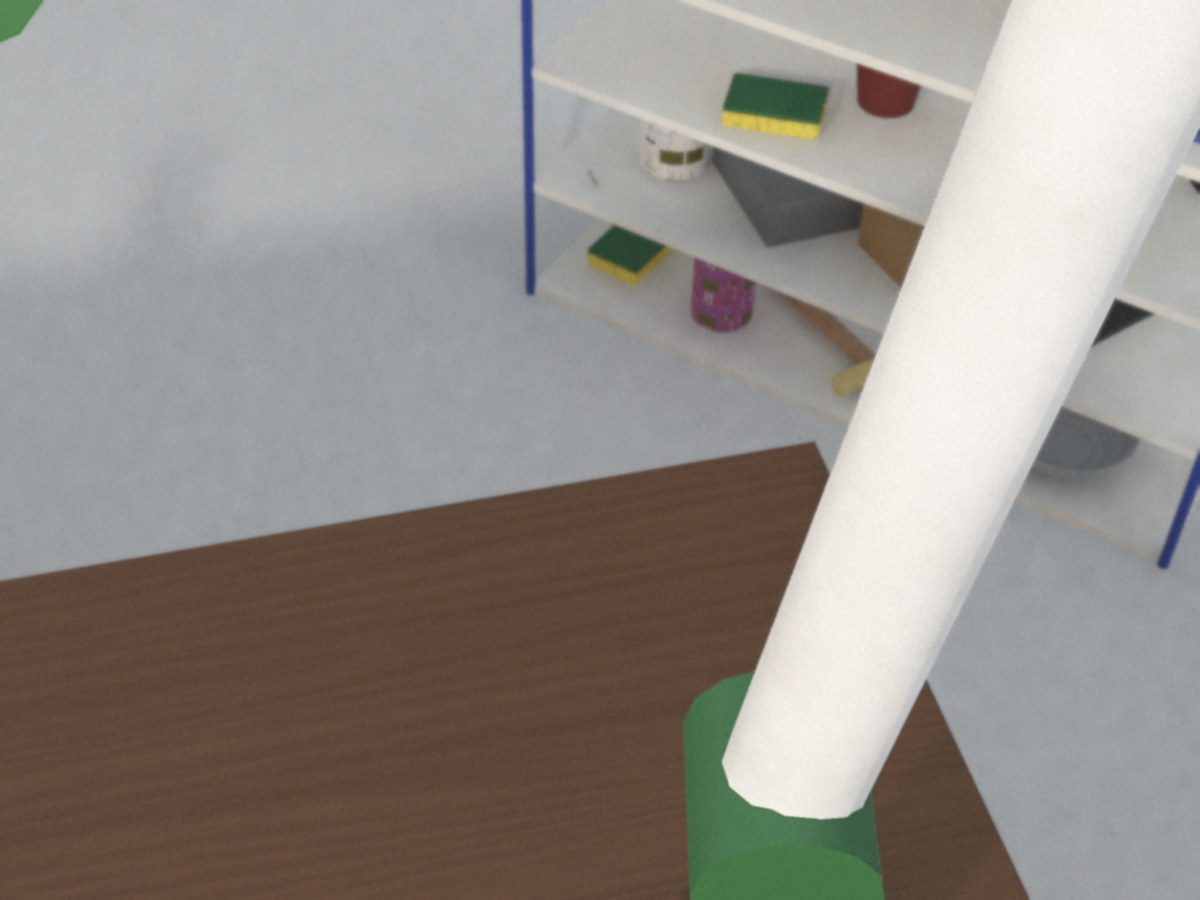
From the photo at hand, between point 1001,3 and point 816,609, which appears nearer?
point 816,609

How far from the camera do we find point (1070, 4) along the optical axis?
340mm

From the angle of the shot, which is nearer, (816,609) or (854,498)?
(854,498)

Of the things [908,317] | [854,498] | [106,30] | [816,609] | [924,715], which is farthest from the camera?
[106,30]

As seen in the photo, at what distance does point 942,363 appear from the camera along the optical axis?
0.403 m

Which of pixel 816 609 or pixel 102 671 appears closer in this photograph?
pixel 816 609

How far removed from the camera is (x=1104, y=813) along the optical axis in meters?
1.658

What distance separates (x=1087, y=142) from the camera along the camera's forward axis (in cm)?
35.4

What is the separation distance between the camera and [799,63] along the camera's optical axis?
1.946 meters

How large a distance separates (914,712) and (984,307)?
1.407 feet

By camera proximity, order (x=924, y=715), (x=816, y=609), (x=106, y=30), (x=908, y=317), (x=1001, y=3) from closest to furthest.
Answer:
(x=908, y=317) < (x=816, y=609) < (x=924, y=715) < (x=1001, y=3) < (x=106, y=30)

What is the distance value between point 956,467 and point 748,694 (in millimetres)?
130

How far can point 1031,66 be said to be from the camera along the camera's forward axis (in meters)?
0.353

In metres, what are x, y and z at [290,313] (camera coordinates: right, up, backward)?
(-0.370, 0.163, -2.128)

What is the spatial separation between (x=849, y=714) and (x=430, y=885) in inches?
11.40

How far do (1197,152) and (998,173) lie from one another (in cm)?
130.9

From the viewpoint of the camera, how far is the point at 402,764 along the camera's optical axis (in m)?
0.763

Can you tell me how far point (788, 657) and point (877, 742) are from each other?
39mm

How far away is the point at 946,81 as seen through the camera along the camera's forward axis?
5.423ft

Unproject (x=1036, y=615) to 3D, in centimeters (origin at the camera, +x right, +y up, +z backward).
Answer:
(44.7, -17.0, -182.3)

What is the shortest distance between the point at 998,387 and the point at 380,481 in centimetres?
157.3

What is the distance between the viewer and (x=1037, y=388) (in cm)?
40.3

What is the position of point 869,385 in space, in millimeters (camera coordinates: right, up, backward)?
(65, 16, -432)
